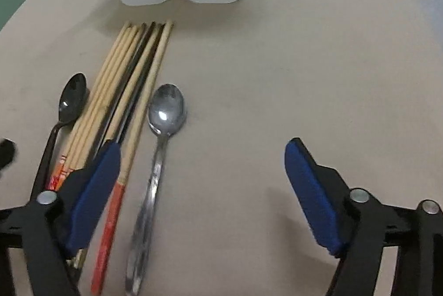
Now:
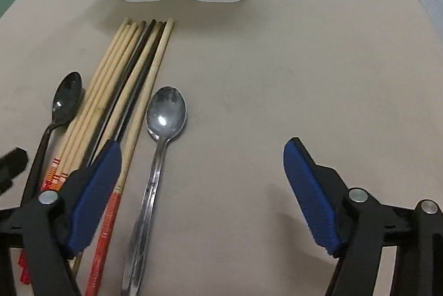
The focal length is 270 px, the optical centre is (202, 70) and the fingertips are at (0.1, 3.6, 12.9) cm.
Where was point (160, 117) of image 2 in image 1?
[161, 112]
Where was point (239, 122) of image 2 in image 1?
[236, 118]
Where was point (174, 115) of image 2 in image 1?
[173, 111]
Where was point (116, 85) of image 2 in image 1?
[119, 85]
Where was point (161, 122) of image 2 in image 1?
[162, 117]
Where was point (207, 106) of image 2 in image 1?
[206, 105]
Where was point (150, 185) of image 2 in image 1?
[152, 177]
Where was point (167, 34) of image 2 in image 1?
[166, 35]
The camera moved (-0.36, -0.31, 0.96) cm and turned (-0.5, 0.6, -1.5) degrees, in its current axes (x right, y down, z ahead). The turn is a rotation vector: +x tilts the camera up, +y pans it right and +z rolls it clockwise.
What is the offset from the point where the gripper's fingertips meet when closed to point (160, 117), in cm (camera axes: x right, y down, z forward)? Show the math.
Same point in image 1: (161, 112)
Lens distortion: small
Corrected for the turn = (161, 112) rotated by (0.5, -0.6, 1.5) degrees = (157, 109)
Parallax in y = 109 - 117 = -8 px, too small to triangulate
Depth: about 17.2 cm
Right of the camera = (x - centre x) * depth / focal length = (160 - 202) * 17.2 / 270 = -2.7 cm
Down from the camera = (y - centre y) * depth / focal length = (117 - 70) * 17.2 / 270 = 3.0 cm
From the fingertips = (right, down, depth) - fingertips = (-2.7, 3.0, 17.2) - (0.1, 3.6, 12.9) = (-2.8, -0.6, 4.3) cm
Is that point where the fingertips would close? no
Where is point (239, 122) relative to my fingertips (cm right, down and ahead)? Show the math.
Same point in image 1: (236, 118)
Lens distortion: small
Corrected for the turn = (236, 118) rotated by (0.5, -0.6, 1.5) degrees = (232, 116)
Parallax in x = 232 - 239 = -7 px, too small to triangulate
Depth: about 17.1 cm
Right of the camera = (x - centre x) * depth / focal length = (239 - 202) * 17.1 / 270 = 2.3 cm
Down from the camera = (y - centre y) * depth / focal length = (122 - 70) * 17.1 / 270 = 3.3 cm
From the fingertips = (right, down, depth) - fingertips = (2.3, 3.3, 17.1) - (0.1, 3.6, 12.9) = (2.2, -0.3, 4.2) cm
Is that point where the fingertips would close? no
